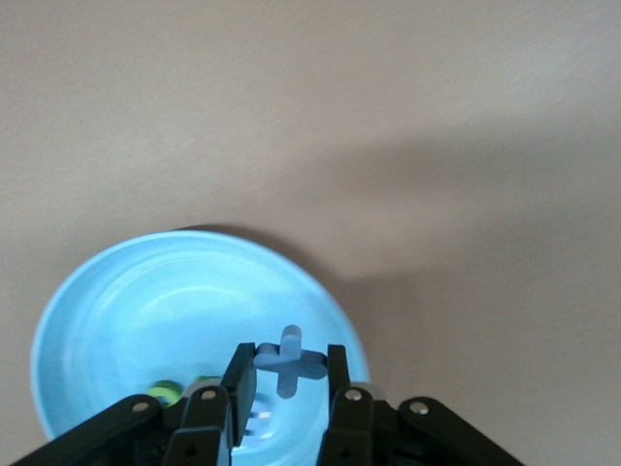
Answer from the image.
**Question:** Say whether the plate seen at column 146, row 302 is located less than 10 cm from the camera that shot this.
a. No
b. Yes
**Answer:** a

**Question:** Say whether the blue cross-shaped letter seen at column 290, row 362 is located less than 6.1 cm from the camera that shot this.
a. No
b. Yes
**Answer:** a

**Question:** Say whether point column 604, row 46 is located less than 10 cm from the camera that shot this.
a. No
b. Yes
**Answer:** a

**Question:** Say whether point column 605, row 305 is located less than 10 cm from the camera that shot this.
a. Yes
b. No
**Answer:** b

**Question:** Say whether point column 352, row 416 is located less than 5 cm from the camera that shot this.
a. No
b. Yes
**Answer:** a

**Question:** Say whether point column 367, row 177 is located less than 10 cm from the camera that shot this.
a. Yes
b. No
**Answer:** b

